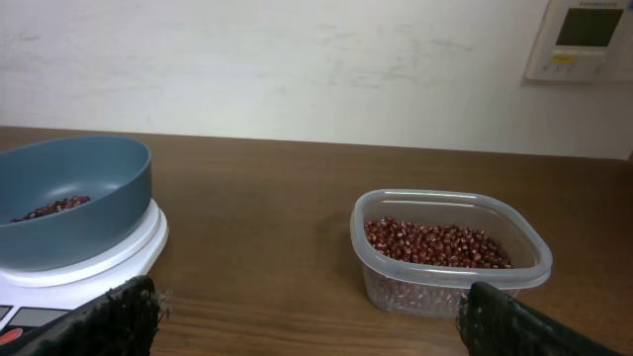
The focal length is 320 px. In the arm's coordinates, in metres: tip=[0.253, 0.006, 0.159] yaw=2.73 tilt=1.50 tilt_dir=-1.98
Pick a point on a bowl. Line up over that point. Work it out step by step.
Bowl: pixel (93, 166)
Spot straight below the gripper: below the picture
Gap right in the picture ≈ -0.254 m
Gap up in the picture ≈ 0.259 m
Picture right, in the arm's axes = (cos(yaw), sin(yaw)) = (cos(2.73), sin(2.73)) = (-0.916, 0.400)
Picture up, in the arm's axes = (-sin(yaw), cos(yaw)) = (-0.400, -0.916)
Move = gap right * picture right + gap up * picture up = -0.254 * (-0.916, 0.400) + 0.259 * (-0.400, -0.916) = (0.129, -0.339) m
Goal = tip + move = (0.253, 0.006) + (0.129, -0.339) = (0.382, -0.333) m
Distance to move = sqrt(0.129^2 + (-0.339)^2) = 0.363 m
Lined up before moving (within 0.02 m)? 0.363 >= 0.02, so no
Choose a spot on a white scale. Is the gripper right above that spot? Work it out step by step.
White scale: pixel (43, 293)
Spot straight below the gripper: below the picture
Gap right in the picture ≈ -0.227 m
Gap up in the picture ≈ 0.121 m
Picture right, in the arm's axes = (cos(yaw), sin(yaw)) = (cos(2.73), sin(2.73)) = (-0.916, 0.400)
Picture up, in the arm's axes = (-sin(yaw), cos(yaw)) = (-0.400, -0.916)
Move = gap right * picture right + gap up * picture up = -0.227 * (-0.916, 0.400) + 0.121 * (-0.400, -0.916) = (0.160, -0.202) m
Goal = tip + move = (0.253, 0.006) + (0.160, -0.202) = (0.413, -0.196) m
Distance to move = sqrt(0.160^2 + (-0.202)^2) = 0.258 m
Lined up (within 0.02 m)? 0.258 >= 0.02, so no
